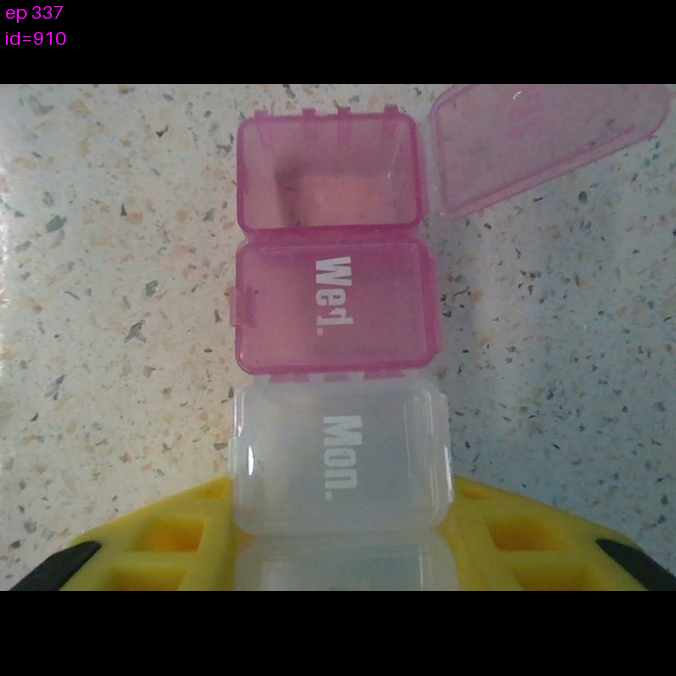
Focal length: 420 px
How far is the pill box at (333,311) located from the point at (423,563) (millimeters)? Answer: approx. 49 mm
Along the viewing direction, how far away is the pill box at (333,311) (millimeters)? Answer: approx. 82 mm
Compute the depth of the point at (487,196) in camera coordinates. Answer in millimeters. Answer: approx. 117 mm
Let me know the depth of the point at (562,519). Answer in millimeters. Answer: approx. 69 mm
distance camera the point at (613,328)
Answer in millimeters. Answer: approx. 127 mm
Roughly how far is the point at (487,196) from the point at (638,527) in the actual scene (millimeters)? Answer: approx. 119 mm
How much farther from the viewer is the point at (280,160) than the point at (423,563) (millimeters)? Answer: approx. 23 mm
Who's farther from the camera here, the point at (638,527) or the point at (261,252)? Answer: the point at (638,527)
